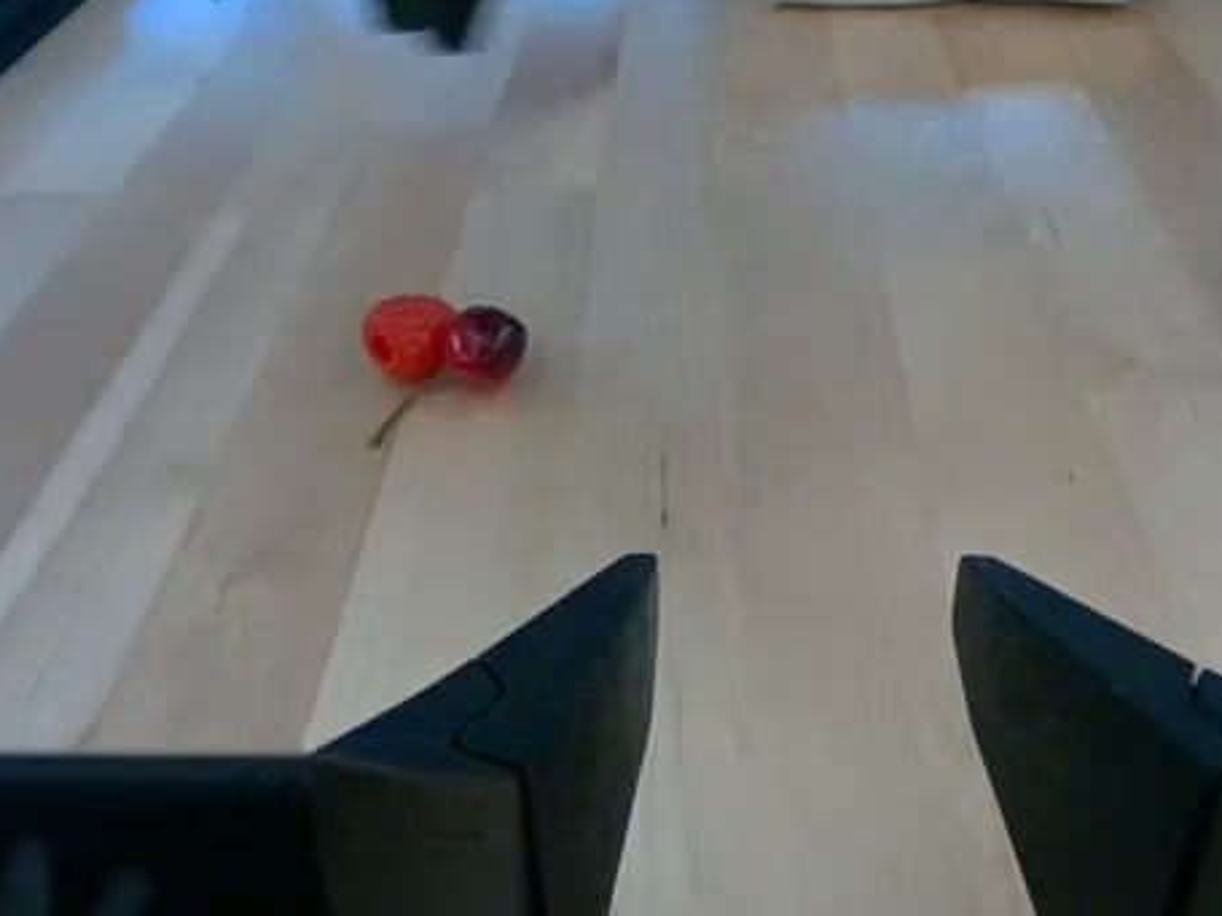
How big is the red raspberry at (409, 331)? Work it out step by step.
Actual size ≈ 2.4 cm
Endpoints: (409, 296), (409, 382)
Apparent size = 382 − 296 = 86 px
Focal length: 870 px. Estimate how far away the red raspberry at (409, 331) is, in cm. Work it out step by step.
Distance from the camera = focal length × actual size / apparent size = 870 × 2.4 / 86 = 24.3 cm
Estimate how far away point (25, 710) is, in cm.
18.6
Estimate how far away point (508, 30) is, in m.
0.396
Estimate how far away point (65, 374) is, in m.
0.256
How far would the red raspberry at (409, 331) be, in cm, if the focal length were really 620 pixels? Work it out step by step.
Distance from the camera = focal length × actual size / apparent size = 620 × 2.4 / 86 = 17.3 cm
